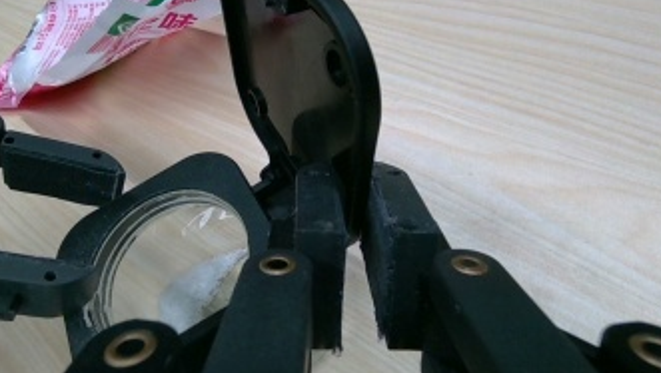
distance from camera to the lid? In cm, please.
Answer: 9.4
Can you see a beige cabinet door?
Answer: No
